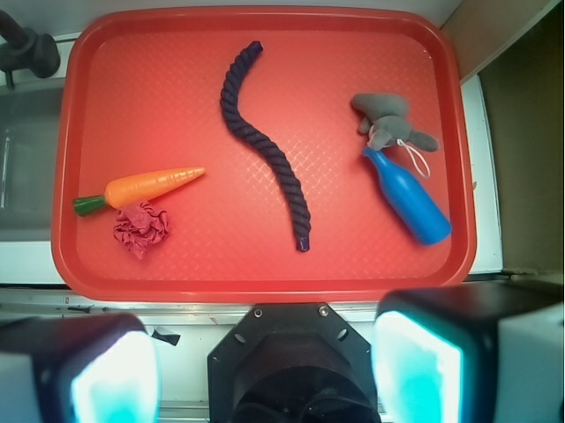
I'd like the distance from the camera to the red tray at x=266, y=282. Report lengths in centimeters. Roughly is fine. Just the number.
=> 28
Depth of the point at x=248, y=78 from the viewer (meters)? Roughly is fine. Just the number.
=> 0.29
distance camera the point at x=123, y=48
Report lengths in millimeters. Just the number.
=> 298
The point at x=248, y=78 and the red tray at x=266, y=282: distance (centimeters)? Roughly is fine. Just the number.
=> 21
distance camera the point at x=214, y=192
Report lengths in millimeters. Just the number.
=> 284
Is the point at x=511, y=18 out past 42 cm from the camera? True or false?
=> false
